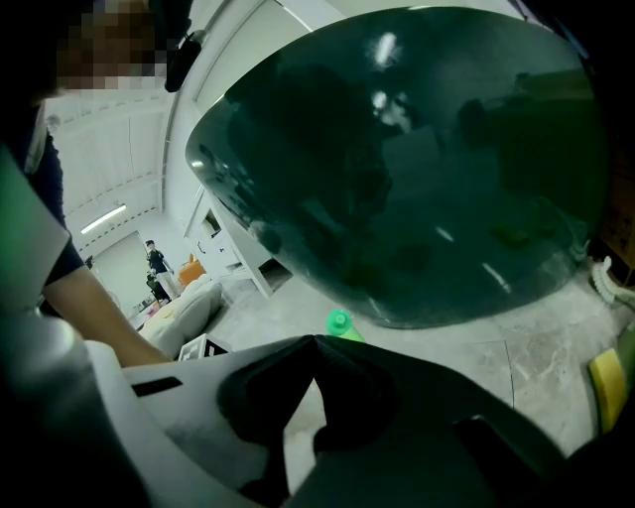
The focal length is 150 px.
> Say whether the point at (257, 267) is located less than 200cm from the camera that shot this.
Yes.
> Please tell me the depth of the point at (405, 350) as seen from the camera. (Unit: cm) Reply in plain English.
The camera is separated from the point at (405, 350) by 27.7cm.
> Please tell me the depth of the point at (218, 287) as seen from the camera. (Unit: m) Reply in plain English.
Seen from the camera, the point at (218, 287) lies at a depth of 1.015m.
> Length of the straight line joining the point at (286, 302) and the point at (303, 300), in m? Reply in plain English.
The segment joining the point at (286, 302) and the point at (303, 300) has a length of 0.111m.
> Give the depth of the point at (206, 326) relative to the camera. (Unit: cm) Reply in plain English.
From the lens, the point at (206, 326) is about 87.5cm away.
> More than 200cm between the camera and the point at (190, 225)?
No.
